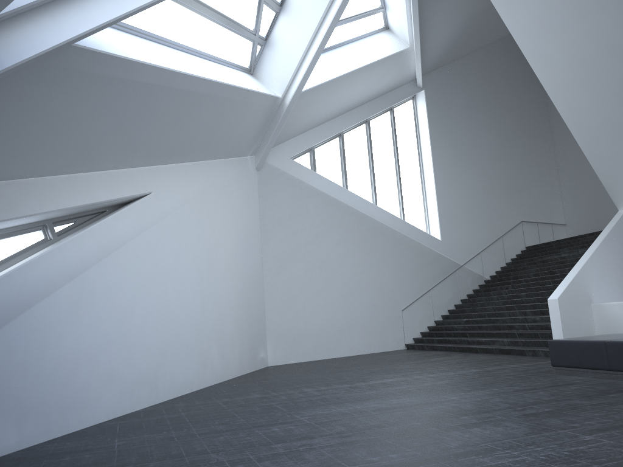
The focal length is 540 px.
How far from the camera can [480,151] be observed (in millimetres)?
22086

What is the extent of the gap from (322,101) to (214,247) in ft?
21.2

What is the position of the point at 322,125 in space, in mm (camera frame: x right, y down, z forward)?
(364, -3492, 17447)

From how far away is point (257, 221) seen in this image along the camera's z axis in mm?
15224

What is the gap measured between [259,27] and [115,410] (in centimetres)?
896

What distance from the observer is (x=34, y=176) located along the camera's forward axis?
7095mm

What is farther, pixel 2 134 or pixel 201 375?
pixel 201 375

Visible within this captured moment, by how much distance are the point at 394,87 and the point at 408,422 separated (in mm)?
15642

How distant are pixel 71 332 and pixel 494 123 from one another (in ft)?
66.5

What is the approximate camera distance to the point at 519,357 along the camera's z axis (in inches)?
486

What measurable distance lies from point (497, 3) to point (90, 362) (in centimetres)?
1120

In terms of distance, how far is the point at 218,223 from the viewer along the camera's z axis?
12.4 m

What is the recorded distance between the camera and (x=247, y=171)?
14.8 meters

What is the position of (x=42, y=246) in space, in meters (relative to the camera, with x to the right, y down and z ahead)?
(-3.75, 0.18, 7.53)

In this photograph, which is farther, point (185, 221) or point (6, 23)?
point (185, 221)

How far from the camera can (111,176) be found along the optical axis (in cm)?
873

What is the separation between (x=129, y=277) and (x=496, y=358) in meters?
8.46

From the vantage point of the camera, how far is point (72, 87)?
6532 mm

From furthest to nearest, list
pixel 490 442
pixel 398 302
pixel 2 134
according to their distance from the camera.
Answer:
pixel 398 302 → pixel 2 134 → pixel 490 442

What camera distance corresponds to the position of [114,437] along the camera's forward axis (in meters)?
6.29

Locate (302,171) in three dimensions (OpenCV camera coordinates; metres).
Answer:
(-0.27, -1.91, 16.67)

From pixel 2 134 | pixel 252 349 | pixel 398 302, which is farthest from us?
pixel 398 302
